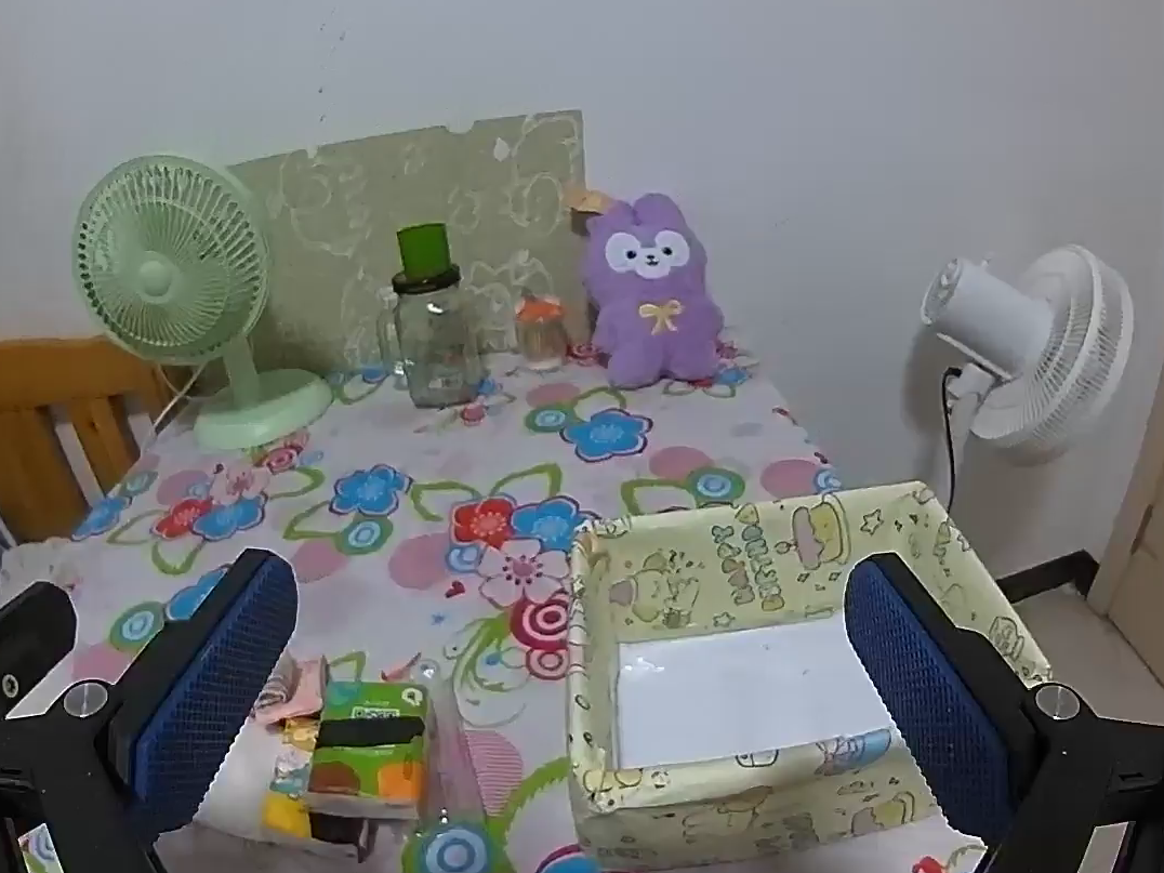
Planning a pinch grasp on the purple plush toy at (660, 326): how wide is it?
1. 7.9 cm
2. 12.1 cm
2. 12.1 cm
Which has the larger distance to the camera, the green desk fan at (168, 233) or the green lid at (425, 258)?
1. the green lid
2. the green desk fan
1. the green lid
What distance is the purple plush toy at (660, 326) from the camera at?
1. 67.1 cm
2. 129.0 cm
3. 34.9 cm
1. 67.1 cm
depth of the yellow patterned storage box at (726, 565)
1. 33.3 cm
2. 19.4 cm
1. 33.3 cm
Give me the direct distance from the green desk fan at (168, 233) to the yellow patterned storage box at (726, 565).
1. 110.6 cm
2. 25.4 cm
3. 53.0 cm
3. 53.0 cm
